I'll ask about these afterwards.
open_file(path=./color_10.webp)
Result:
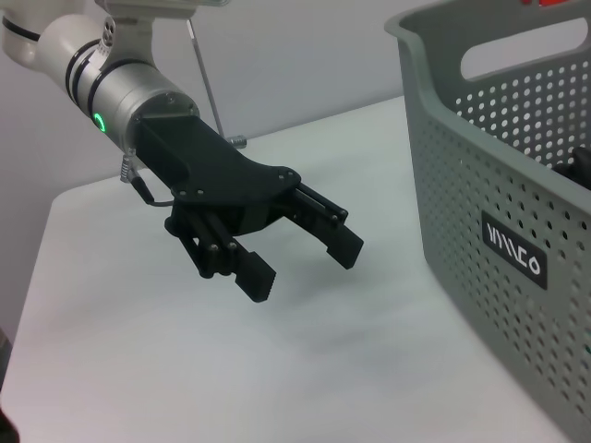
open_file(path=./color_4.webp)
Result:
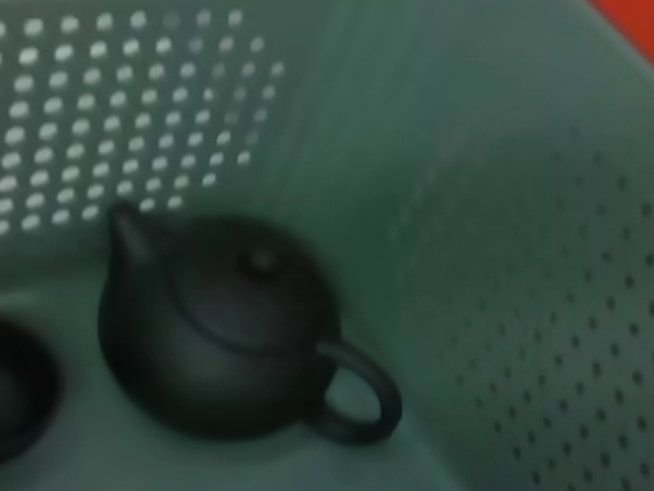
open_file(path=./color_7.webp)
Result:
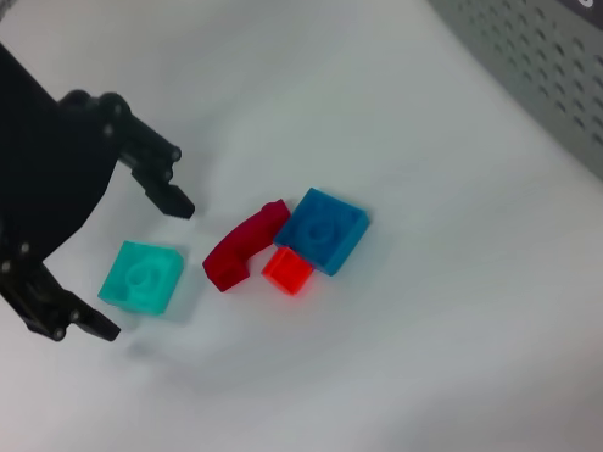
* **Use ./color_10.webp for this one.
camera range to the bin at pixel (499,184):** 0.29 m
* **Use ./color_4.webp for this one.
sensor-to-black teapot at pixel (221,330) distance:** 0.35 m
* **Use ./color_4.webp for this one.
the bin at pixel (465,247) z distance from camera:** 0.36 m
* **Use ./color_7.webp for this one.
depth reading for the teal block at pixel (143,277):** 0.35 m
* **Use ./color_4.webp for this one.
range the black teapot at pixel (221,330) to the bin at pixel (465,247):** 0.08 m
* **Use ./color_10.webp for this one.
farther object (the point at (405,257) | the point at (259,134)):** the point at (259,134)
